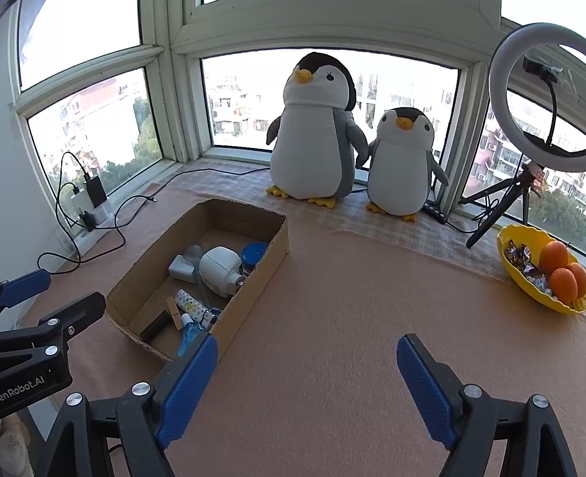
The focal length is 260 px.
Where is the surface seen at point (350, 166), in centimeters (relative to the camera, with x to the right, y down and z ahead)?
(11.2, -14.2, 49.5)

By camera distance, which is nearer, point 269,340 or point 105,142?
point 269,340

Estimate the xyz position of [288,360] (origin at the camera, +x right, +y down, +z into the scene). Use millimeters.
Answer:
(-6, 143, 285)

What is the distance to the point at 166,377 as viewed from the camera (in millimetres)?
73

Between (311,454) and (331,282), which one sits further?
(331,282)

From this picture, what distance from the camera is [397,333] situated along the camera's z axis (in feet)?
0.995

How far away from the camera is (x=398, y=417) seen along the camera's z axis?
221 millimetres

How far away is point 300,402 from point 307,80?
0.480m

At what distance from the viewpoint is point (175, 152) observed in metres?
0.712

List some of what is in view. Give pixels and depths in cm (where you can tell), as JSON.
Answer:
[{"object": "ring light", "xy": [558, 97]}, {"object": "yellow bowl", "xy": [517, 276], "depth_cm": 30.7}]

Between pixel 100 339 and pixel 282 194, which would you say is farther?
pixel 282 194

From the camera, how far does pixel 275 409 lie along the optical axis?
239mm

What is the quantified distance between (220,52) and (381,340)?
0.706 meters

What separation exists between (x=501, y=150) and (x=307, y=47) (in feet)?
1.509

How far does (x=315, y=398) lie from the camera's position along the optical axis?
24.8 cm

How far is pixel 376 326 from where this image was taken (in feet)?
1.030

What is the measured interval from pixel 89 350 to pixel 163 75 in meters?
0.668

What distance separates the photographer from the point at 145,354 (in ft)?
0.943
